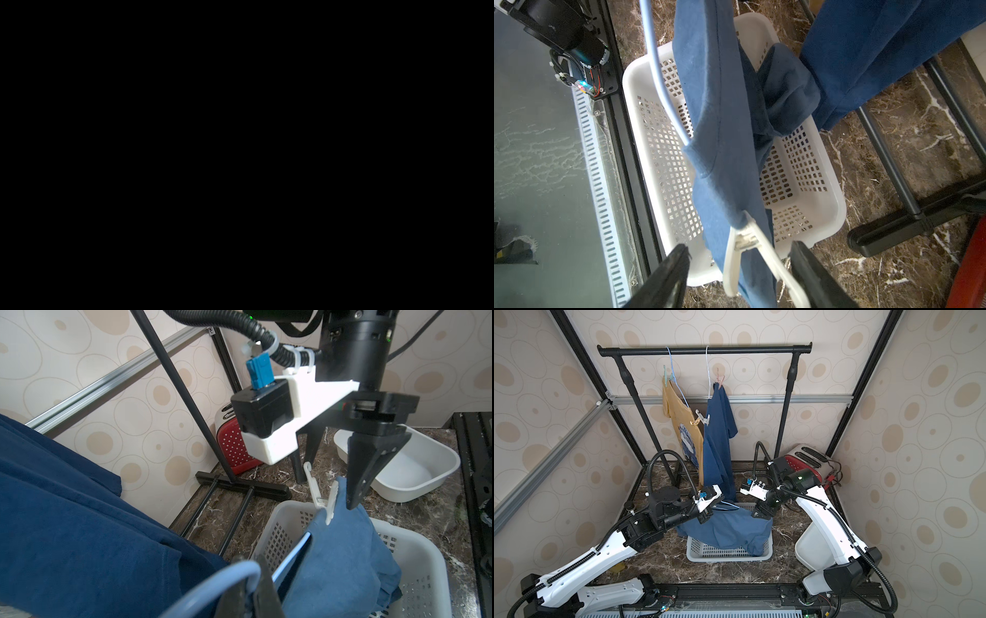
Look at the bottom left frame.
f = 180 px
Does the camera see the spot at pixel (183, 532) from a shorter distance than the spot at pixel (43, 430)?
No
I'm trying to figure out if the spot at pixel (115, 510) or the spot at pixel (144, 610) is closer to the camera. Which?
The spot at pixel (144, 610)
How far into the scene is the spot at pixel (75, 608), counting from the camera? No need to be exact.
11 centimeters
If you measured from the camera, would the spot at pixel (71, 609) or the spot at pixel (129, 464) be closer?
The spot at pixel (71, 609)
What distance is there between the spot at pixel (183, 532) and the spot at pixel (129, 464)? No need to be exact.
25 centimeters
